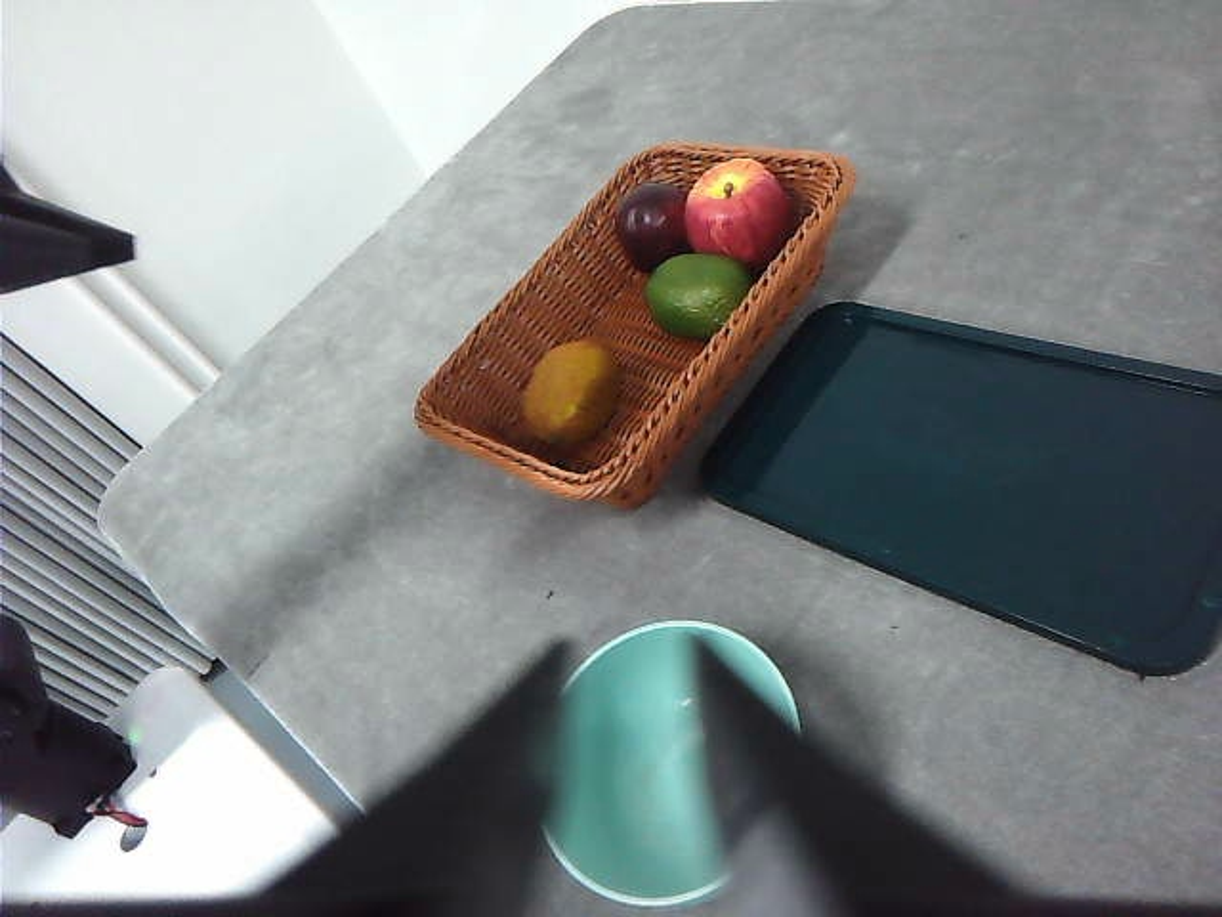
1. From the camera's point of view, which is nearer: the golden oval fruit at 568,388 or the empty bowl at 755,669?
the empty bowl
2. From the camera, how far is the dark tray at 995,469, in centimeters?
I'd say 44.4 centimeters.
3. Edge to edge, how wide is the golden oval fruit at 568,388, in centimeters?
It measures about 5.7 centimeters.
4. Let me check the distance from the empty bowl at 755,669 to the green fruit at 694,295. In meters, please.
About 0.249 meters.
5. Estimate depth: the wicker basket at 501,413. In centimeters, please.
Maybe 60.7 centimeters.
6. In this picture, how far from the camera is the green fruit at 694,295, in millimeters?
Somewhere near 539 millimeters.
